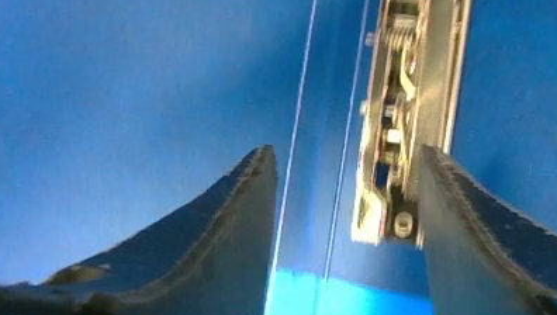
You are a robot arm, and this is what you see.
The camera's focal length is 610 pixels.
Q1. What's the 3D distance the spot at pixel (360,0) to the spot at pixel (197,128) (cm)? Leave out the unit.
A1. 7.5

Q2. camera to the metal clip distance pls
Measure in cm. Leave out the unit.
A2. 20.1

